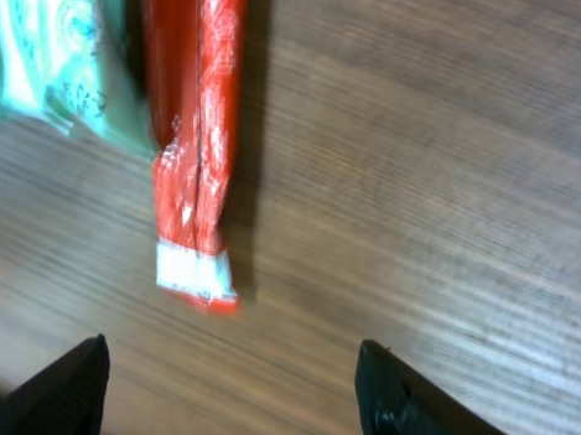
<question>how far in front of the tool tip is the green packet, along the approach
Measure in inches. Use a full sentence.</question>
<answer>The green packet lies ahead of the gripper tips, along the gripper axis, by 1.3in.</answer>
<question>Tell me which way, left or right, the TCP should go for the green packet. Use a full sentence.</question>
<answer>From the hand's current position, the green packet is to the left.</answer>
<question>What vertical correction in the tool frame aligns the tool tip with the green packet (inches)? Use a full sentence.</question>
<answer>The gripper-frame vertical offset from the gripper line to the green packet comes out to 2.6in up.</answer>
